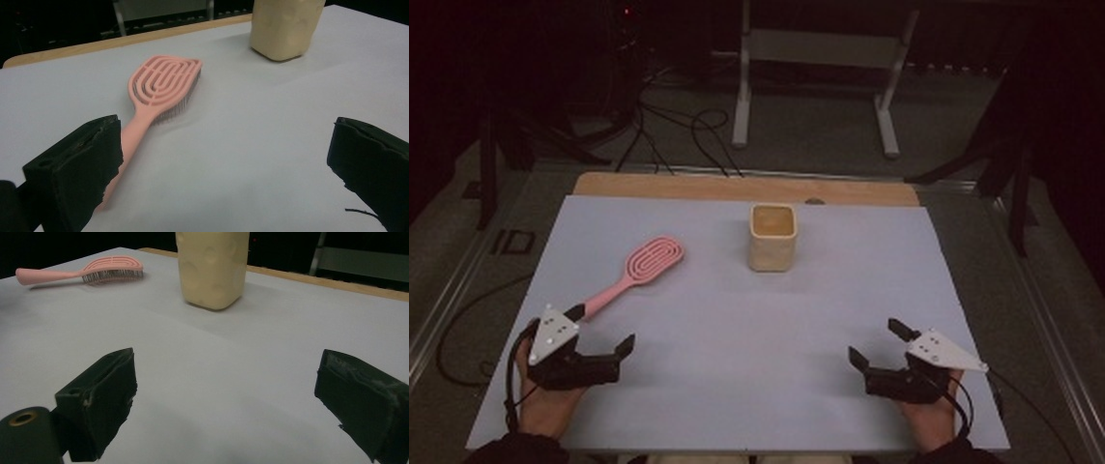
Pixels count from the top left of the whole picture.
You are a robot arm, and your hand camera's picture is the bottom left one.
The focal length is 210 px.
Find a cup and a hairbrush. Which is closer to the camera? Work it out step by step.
Cup: pixel (213, 268), depth ≈ 26.9 cm
Hairbrush: pixel (97, 269), depth ≈ 39.0 cm
Compare the depths: 26.9 < 39.0
Answer: cup
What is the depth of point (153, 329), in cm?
28.4
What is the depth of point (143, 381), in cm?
21.1
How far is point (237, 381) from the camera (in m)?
0.207
